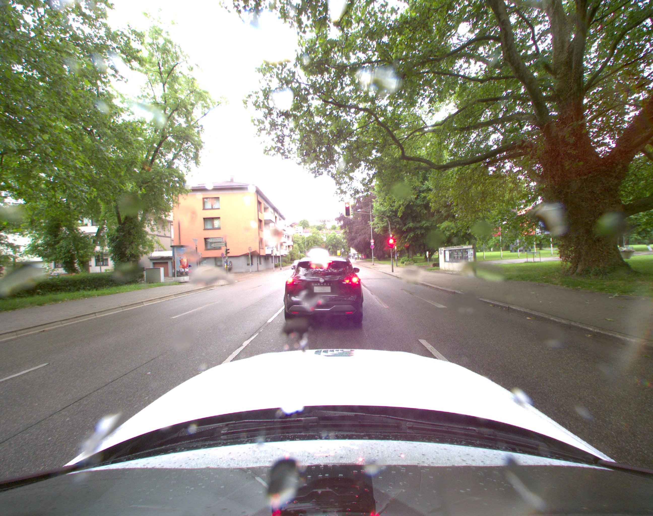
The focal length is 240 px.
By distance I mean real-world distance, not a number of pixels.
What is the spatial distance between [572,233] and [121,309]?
1738 cm

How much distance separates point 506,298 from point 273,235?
37.5 metres

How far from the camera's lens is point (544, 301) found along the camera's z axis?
6.78m

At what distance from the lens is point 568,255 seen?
9.88m

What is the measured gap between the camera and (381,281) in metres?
15.5

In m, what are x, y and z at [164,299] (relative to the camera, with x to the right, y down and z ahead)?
(-7.84, 1.98, 11.47)

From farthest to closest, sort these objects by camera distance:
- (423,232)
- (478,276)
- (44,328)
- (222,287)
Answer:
(423,232) > (222,287) > (478,276) > (44,328)

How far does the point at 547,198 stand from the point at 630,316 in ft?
18.1

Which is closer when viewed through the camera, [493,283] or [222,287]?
[493,283]

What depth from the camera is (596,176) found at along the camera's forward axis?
8992 mm

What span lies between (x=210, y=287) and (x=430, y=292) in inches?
517

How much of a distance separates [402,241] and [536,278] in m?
23.8

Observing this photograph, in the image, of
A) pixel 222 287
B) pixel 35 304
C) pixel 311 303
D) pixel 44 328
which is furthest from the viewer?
pixel 222 287

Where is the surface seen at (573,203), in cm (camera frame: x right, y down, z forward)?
(895, -193, 904)

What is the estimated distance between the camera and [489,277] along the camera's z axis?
41.4 ft

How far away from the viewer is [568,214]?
8.71 meters

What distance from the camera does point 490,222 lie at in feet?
63.9

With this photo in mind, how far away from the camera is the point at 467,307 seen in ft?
23.8

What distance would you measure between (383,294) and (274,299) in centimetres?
447

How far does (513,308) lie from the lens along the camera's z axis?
22.0ft

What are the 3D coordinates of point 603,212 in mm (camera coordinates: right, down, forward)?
(10056, -1623, 9020)

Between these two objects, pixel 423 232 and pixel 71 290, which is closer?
pixel 71 290

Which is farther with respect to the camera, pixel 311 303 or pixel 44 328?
pixel 44 328
